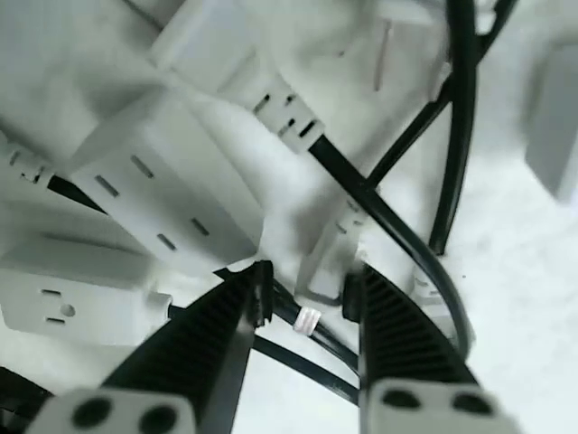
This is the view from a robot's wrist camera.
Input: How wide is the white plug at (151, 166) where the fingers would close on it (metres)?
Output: roughly 0.032 m
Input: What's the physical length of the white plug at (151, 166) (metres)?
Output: roughly 0.048 m
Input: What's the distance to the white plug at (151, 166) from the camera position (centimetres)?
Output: roughly 9.6 cm
